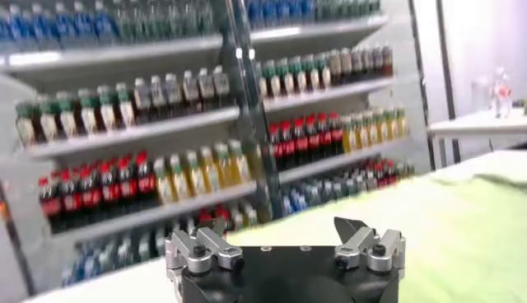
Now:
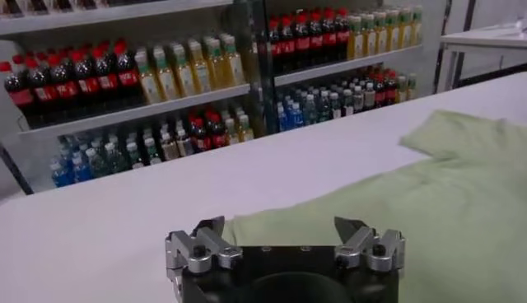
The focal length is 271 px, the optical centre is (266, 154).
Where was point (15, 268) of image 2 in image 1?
out of view
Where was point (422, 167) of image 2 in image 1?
hidden
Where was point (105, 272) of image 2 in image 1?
out of view
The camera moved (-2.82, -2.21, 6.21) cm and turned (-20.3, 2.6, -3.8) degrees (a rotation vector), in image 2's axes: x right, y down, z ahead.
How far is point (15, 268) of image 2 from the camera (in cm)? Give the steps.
Match in image 1: out of view, so can't triangulate
Depth ≈ 31.5 cm
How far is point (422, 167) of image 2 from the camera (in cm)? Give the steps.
Match in image 1: hidden, so can't triangulate
Depth ≈ 39.6 cm
